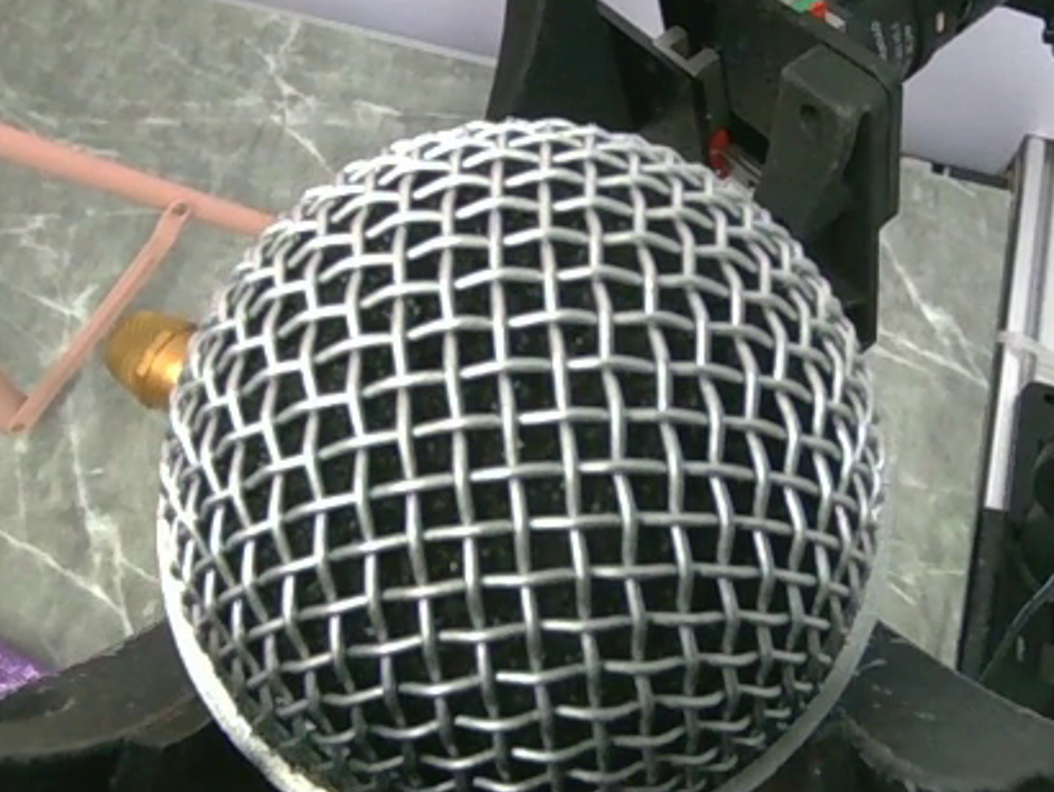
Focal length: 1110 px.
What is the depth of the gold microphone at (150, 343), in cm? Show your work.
Physical span ≈ 4.3 cm
Edges: (128, 390), (165, 314)
Span in pixels = √((165 - 128)² + (390 - 314)²) = 85 px
Depth = focal length · physical span / span in pixels = 1110 · 4.3 / 85 = 56.2 cm
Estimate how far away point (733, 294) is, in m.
0.080
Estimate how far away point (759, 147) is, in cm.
34.1
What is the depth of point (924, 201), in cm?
69.3
